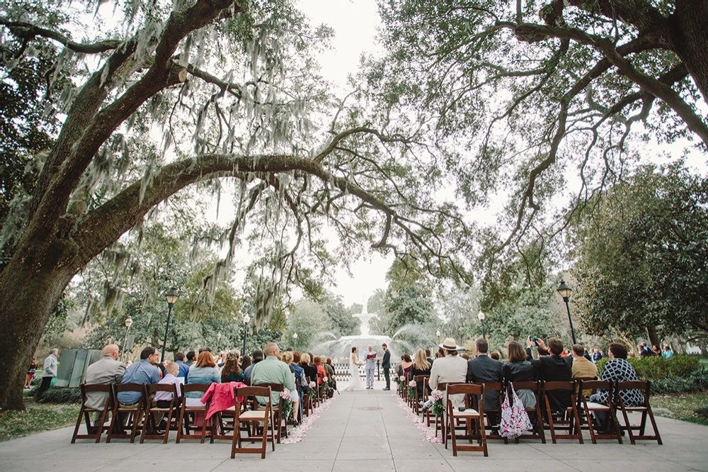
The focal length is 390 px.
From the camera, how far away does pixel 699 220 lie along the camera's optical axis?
13938mm

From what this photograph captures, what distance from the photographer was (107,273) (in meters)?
13.5

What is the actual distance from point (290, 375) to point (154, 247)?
10.2 m

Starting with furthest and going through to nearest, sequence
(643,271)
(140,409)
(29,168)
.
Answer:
(643,271), (29,168), (140,409)

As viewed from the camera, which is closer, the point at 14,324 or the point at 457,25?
the point at 14,324

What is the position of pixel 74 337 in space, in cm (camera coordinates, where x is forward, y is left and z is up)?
(4222, 3060, -1113)

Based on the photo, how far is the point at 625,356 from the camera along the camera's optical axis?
19.6 ft

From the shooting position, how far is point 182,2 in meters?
7.13

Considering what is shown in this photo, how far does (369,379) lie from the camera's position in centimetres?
1545

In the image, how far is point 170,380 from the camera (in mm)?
6492

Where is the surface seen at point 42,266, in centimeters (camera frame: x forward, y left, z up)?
(680, 549, -54)

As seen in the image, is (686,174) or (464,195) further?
(686,174)

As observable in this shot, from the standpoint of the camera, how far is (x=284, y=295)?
1396 cm

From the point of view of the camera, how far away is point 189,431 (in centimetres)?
661

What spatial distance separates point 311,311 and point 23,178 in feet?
127

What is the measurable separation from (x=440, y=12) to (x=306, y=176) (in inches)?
193

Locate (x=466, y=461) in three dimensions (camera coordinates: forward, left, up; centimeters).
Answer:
(436, -127, -254)

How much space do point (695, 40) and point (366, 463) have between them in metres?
7.09

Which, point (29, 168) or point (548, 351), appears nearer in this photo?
point (548, 351)

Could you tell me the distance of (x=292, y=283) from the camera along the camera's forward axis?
46.1 ft

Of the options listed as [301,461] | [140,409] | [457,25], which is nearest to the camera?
[301,461]

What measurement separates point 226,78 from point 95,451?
767cm

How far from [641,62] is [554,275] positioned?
6.00 m
